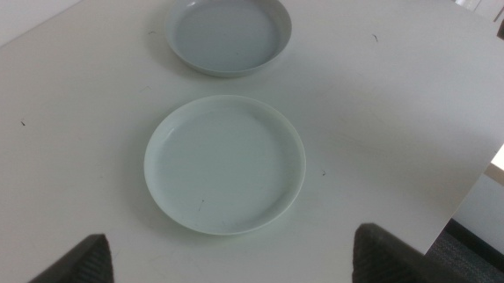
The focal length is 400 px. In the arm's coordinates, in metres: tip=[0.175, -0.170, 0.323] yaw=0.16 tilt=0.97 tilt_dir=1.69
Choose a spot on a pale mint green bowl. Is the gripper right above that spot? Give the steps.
Pale mint green bowl: pixel (224, 163)
Going straight down, the gripper lands: below the picture
Error right in the picture ~ 0.012 m
Error up in the picture ~ 0.230 m
Picture right, in the arm's axes = (cos(yaw), sin(yaw)) = (cos(0.16), sin(0.16)) = (0.987, 0.159)
Picture up, in the arm's axes = (-sin(yaw), cos(yaw)) = (-0.159, 0.987)
Move = error right * picture right + error up * picture up = 0.012 * (0.987, 0.159) + 0.230 * (-0.159, 0.987) = (-0.025, 0.229) m
Target = tip + move = (0.175, -0.170) + (-0.025, 0.229) = (0.150, 0.059) m
Length of the move = sqrt((-0.025)**2 + 0.229**2) = 0.230 m
Lined up (within 0.02 m)? 0.230 >= 0.02, so no
